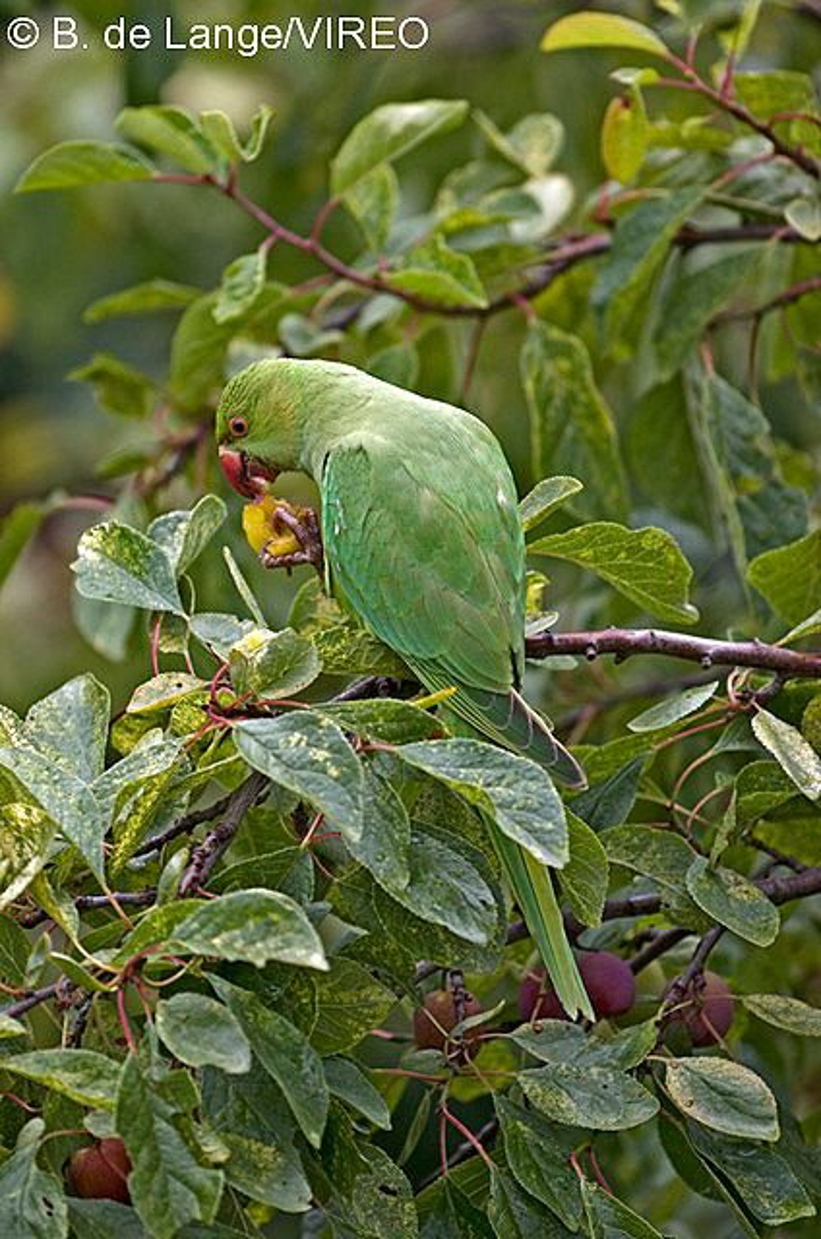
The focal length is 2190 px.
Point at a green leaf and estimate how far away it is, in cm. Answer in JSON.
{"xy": [572, 421], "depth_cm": 98.2}
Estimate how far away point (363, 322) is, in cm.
101.7
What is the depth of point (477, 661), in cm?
76.6
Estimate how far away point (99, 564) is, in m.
0.71
